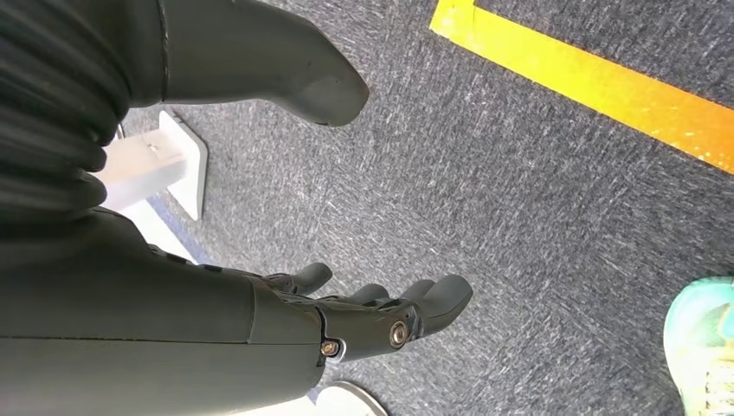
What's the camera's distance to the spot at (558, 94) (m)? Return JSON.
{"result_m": 0.513}
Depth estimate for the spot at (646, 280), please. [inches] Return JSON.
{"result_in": 20.0}
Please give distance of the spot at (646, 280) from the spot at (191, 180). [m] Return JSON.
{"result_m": 1.196}
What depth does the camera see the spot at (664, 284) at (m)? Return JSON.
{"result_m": 0.495}
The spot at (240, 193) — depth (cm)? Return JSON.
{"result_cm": 110.3}
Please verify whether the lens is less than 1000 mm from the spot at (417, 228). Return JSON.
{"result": true}
